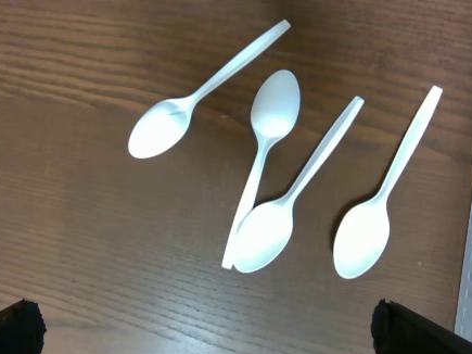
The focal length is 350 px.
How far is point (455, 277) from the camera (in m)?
0.273
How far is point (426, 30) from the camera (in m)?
0.281
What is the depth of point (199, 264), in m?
0.292
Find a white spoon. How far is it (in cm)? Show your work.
Pixel: (264, 232)
Opposite edges: (236, 267), (348, 127)
Size in the image = √((348 − 236)² + (267 − 127)²) = 179 px
True size ≈ 14.5 cm
Distance = focal length × true size / size in the image = 350 × 14.5 / 179 = 28.4 cm
